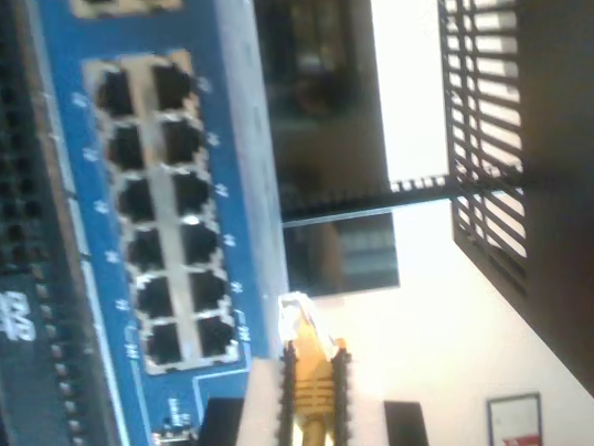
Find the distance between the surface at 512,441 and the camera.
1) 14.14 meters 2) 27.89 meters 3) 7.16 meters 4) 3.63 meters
4
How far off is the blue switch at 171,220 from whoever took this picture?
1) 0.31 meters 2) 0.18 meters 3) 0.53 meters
2
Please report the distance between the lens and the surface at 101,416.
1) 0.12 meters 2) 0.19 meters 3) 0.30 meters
2
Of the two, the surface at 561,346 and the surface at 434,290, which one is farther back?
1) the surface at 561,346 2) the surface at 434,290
2
